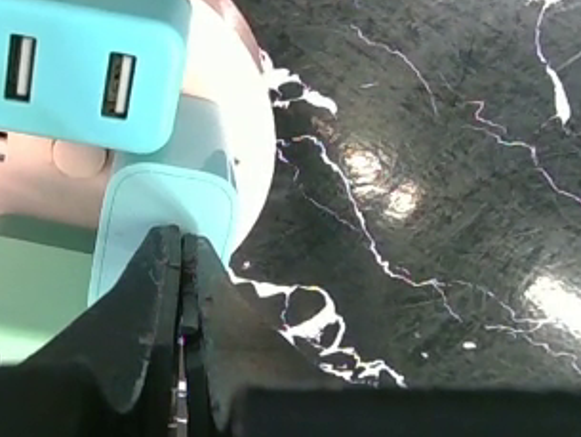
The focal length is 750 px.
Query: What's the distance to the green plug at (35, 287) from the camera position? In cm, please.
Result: 16.7
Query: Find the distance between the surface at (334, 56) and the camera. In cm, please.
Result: 20.9
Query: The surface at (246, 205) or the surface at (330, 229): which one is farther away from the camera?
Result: surface at (330, 229)
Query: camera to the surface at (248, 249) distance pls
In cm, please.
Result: 23.8
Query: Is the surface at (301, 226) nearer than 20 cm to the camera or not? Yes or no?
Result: No.
